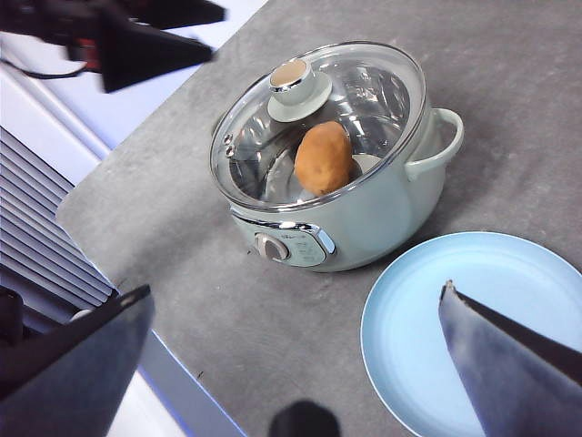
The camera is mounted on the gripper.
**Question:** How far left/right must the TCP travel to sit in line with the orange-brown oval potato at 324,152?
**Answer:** That's 2.9 cm right.

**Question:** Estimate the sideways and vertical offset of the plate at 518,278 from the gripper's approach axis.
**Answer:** It's 20.5 cm right and 11.9 cm down in the gripper's frame.

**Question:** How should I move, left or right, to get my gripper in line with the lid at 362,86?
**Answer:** Right, I think.

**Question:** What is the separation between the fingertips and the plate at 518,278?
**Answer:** I estimate 32.4 cm.

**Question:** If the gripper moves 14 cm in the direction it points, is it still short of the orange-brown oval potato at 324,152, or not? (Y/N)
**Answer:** Y

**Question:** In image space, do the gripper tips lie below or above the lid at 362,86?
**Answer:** In the picture, the gripper tips are below the lid at 362,86.

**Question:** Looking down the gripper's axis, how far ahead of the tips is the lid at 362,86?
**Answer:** 38.2 cm more.

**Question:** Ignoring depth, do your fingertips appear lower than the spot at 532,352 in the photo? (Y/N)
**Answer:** N.

